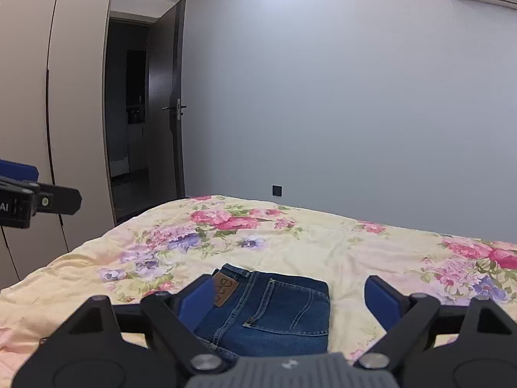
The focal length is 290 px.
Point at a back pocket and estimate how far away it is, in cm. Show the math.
Position in the image: (297, 310)
Endpoints: (260, 303), (329, 317)
Apparent size = √((329 - 260)² + (317 - 303)²) = 70 px
Physical size ≈ 13.2 cm
Distance from the camera = focal length × physical size / apparent size = 290 × 13.2 / 70 = 54.7 cm
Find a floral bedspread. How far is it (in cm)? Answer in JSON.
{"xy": [278, 237], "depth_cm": 84.0}
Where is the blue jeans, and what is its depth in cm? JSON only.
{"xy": [273, 315], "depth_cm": 50.0}
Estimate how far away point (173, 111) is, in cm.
217.5
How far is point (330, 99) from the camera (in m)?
2.014
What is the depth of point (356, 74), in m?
1.864
